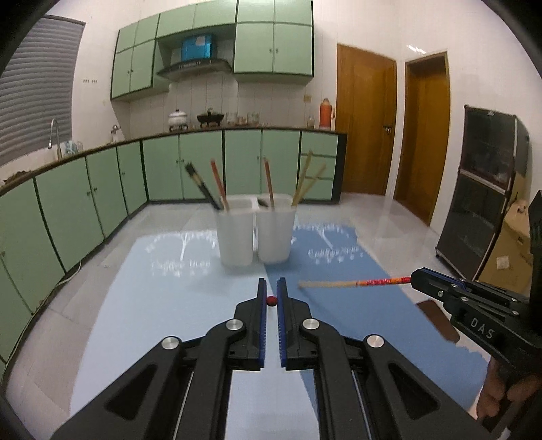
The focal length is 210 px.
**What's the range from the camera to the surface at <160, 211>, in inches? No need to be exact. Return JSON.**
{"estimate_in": 77}

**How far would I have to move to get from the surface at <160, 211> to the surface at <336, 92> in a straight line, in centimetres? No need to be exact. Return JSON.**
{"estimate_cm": 246}

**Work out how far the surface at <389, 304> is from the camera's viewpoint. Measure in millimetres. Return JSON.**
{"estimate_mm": 316}

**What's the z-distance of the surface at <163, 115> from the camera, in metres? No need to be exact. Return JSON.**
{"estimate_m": 2.10}

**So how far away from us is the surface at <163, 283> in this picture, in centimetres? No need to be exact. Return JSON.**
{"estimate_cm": 35}

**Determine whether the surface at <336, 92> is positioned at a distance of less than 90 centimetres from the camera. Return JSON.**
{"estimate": false}

